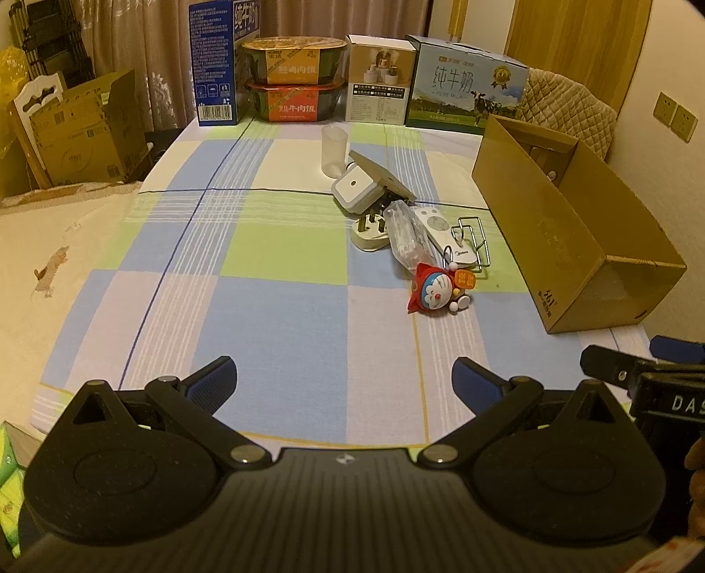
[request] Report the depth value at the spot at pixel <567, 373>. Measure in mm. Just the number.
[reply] 303
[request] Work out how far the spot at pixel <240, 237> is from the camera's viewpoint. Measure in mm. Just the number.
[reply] 406
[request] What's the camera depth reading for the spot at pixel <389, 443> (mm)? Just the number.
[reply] 255
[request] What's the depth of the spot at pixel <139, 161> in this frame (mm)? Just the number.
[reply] 1125
